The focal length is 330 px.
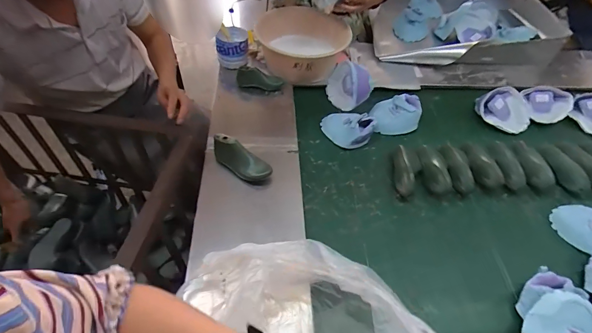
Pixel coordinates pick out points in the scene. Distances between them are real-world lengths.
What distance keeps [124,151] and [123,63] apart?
0.273 metres

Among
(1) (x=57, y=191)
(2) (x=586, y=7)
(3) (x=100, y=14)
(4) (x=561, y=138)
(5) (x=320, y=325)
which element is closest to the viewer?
(5) (x=320, y=325)

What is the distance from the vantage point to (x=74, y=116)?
2.780 feet

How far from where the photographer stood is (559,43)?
1.180 metres

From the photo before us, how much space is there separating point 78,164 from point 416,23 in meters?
1.311

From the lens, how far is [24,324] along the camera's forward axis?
227mm

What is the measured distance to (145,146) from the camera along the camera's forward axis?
1.022 meters

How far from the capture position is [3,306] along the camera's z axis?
0.717 feet

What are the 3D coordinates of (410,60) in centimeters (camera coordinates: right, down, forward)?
(39.6, -36.7, 115.2)

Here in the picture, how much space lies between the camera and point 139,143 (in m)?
1.017

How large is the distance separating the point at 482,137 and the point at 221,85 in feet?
2.676

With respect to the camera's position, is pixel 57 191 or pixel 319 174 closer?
pixel 319 174

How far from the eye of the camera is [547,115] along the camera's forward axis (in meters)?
1.052

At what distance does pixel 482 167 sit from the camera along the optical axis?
876 mm

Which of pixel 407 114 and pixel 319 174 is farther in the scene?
pixel 407 114

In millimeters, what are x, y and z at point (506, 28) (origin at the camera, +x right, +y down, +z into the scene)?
(793, -522, 1253)

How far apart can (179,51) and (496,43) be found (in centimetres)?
203.9

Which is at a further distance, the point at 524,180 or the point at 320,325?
the point at 524,180

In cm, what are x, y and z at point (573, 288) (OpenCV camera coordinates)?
(55.3, 24.3, 66.1)

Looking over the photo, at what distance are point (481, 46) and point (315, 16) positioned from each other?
1.922 feet

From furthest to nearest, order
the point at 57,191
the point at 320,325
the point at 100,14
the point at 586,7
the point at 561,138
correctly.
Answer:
1. the point at 586,7
2. the point at 57,191
3. the point at 561,138
4. the point at 100,14
5. the point at 320,325

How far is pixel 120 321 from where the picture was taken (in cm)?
33.7

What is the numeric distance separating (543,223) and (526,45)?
2.309ft
